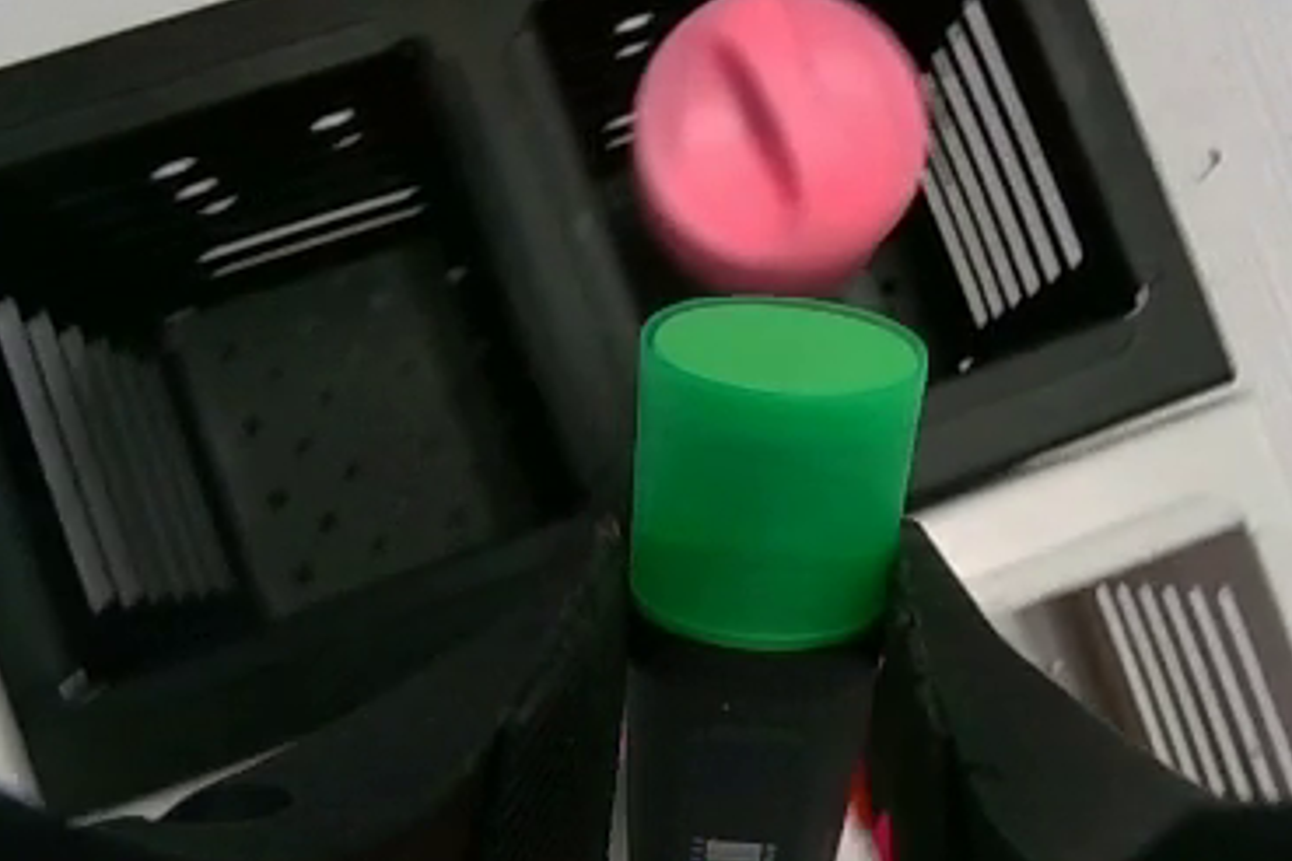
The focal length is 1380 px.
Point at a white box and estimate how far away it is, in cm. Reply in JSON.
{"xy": [1185, 638], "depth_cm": 24.7}
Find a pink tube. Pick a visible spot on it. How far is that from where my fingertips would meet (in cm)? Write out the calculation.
Where the fingertips would meet: at (758, 555), depth ≈ 14.9 cm
Pink tube: at (786, 124), depth ≈ 18.4 cm
Ahead = object depth - fingertip depth = 18.4 - 14.9 = 3.5 cm
Right of the fingertips ≈ 0.2 cm
Down from the fingertips ≈ -5.4 cm
Distance = √(ahead² + right² + down²) = √(3.5² + 0.2² + (-5.4)²) = 6.4 cm
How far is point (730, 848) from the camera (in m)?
0.152
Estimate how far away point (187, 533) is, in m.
0.261
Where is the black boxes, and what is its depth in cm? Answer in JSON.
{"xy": [225, 386], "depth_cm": 29.7}
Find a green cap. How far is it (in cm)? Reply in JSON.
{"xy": [775, 460], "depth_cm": 12.1}
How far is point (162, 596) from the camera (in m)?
0.229
